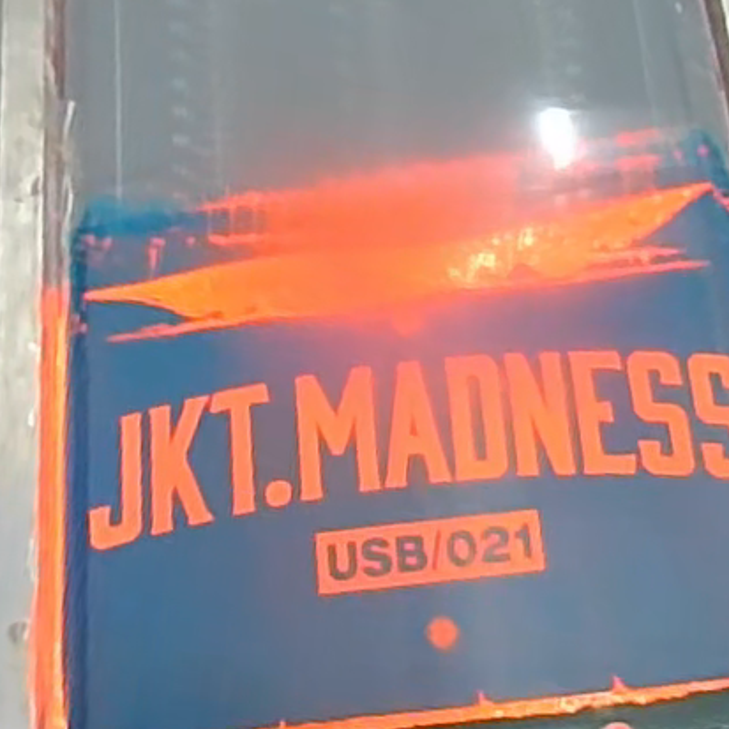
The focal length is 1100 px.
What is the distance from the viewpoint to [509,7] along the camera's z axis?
68.2cm

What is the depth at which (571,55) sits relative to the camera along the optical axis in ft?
2.181

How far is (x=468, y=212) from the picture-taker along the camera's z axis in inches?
25.19

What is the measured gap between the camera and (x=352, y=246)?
64.1cm

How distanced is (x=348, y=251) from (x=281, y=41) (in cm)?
15.3

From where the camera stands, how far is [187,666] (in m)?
0.566

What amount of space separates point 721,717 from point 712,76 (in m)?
0.371

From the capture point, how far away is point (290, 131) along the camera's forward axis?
682mm

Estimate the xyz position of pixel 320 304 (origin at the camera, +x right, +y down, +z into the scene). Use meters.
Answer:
(-0.024, -0.033, 0.630)

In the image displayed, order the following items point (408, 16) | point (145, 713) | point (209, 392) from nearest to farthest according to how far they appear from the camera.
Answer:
point (145, 713) → point (209, 392) → point (408, 16)

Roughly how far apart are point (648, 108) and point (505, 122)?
84 millimetres

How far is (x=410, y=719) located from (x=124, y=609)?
0.160m

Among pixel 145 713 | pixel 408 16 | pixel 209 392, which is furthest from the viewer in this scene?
pixel 408 16

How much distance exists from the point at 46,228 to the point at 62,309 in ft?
0.152

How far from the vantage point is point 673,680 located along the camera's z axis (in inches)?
20.80

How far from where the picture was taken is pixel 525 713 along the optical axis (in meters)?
0.532

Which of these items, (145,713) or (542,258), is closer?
(145,713)

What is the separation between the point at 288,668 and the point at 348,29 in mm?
385

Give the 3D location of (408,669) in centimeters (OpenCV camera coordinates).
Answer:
(2.2, 15.6, 55.4)

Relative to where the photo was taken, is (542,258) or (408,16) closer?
(542,258)

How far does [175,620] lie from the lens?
1.893 feet

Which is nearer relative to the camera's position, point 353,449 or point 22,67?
point 353,449

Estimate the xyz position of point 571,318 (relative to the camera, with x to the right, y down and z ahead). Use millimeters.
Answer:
(115, -25, 608)
